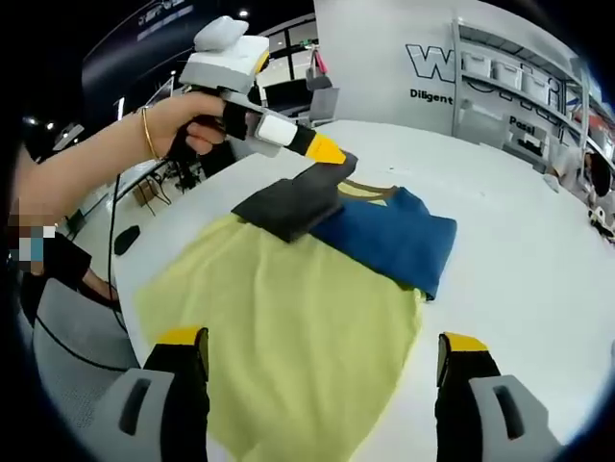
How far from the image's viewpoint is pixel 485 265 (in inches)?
8.16

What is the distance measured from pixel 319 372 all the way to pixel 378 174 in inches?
15.48

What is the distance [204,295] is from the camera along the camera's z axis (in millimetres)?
224

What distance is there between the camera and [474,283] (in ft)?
0.63

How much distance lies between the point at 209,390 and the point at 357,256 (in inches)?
8.97

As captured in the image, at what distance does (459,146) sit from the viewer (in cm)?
60.0

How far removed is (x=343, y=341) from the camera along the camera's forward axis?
0.17 meters

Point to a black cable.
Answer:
(117, 202)

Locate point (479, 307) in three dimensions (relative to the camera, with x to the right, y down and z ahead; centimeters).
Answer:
(18.3, 7.5, 16.8)

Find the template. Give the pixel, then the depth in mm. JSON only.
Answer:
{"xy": [279, 327], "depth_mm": 187}

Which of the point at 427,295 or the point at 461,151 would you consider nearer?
the point at 427,295

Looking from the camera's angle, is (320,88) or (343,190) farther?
(320,88)

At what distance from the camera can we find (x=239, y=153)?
2.12 meters

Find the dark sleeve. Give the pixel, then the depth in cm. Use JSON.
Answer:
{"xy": [287, 207], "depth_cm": 32.3}

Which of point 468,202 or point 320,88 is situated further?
point 320,88

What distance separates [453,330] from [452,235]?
0.439 ft

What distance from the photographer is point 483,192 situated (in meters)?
0.34

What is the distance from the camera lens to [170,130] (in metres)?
0.12

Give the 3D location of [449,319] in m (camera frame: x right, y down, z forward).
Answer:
(0.136, 0.081, 0.170)

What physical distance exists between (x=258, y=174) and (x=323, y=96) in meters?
1.90
